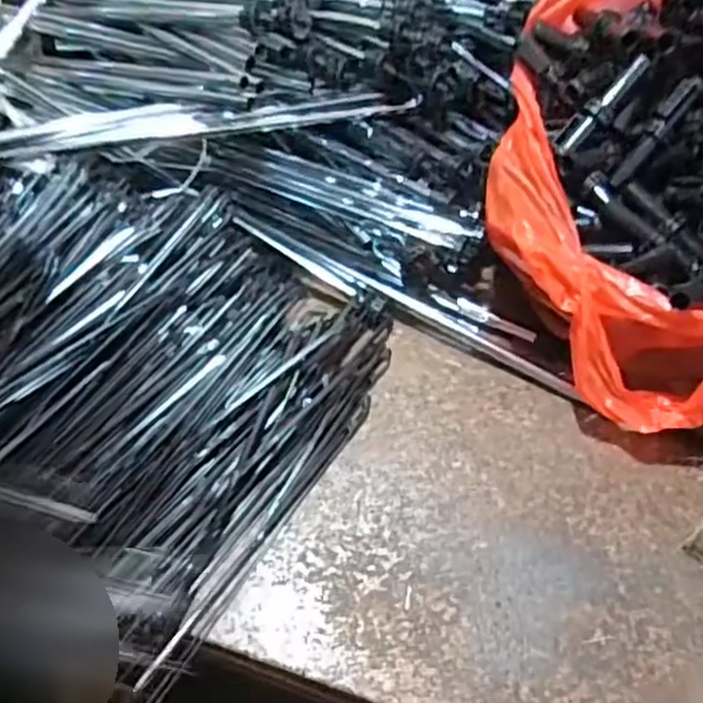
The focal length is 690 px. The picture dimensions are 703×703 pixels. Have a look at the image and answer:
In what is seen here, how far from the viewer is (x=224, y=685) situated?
52.3cm

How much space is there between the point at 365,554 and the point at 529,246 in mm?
220

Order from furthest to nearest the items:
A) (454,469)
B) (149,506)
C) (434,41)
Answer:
(434,41) → (454,469) → (149,506)

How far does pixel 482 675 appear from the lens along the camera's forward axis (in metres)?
0.382

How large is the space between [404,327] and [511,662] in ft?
0.858

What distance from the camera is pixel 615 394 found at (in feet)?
1.535

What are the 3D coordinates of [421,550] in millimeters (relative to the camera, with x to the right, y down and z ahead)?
(45, 132, 433)

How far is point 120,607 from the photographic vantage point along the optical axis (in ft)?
1.263

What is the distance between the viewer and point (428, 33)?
564 millimetres

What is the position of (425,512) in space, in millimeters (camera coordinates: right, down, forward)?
(49, 111, 451)

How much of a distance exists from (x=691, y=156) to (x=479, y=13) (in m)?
0.192

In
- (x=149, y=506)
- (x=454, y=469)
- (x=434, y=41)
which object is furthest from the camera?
(x=434, y=41)

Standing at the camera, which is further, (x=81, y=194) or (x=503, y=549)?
(x=81, y=194)

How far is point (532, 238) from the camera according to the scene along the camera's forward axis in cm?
46.3

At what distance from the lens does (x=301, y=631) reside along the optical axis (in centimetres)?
39.7

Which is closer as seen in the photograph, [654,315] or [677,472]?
[654,315]

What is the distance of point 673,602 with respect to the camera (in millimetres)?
415

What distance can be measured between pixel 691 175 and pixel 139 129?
37.6cm

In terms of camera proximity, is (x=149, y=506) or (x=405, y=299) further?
(x=405, y=299)

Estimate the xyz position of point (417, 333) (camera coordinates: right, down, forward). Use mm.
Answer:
(50, -8, 545)

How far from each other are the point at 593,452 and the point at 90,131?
42.1cm

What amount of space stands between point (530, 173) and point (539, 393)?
0.483 ft

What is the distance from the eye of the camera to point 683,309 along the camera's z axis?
0.415m
